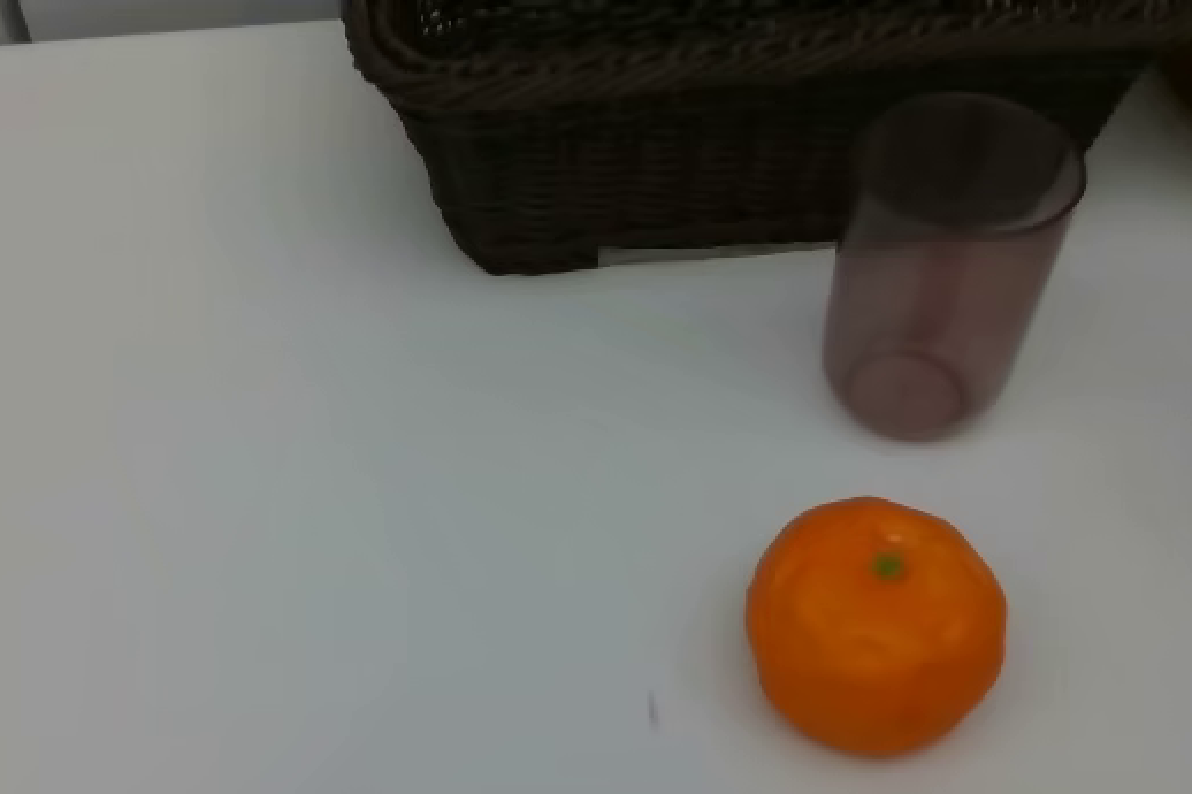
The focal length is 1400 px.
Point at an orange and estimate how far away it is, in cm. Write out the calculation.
Pixel: (877, 629)
Edge pixels: (779, 534), (961, 716)
Apparent size = sqrt((961 - 779)^2 + (716 - 534)^2) = 257 px
Physical size: about 7.4 cm
Distance = focal length * physical size / apparent size = 1400 * 7.4 / 257 = 40.3 cm
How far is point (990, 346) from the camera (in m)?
0.463
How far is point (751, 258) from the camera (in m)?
0.554
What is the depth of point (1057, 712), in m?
0.434
